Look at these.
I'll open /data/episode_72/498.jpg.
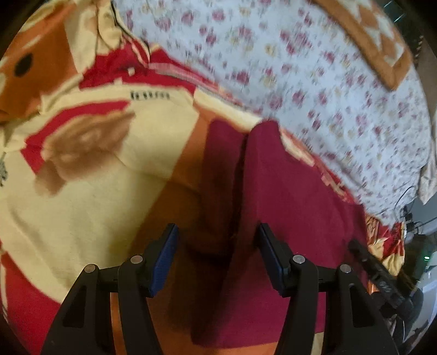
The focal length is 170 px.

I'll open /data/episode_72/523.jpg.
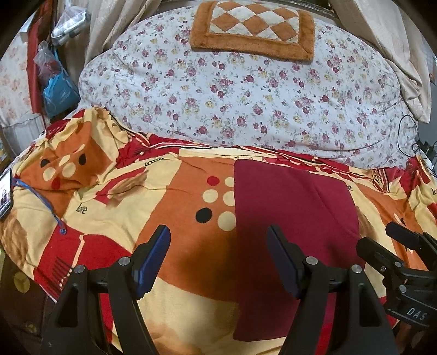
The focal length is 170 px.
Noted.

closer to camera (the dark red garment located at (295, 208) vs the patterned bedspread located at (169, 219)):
The dark red garment
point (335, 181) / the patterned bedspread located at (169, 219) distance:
28.9 centimetres
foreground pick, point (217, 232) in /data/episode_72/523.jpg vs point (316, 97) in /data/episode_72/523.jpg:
Point (217, 232) in /data/episode_72/523.jpg
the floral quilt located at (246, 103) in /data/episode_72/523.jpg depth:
44.2 centimetres
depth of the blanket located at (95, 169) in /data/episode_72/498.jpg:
10.6 centimetres
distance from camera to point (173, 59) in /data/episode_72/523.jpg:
43.0 centimetres
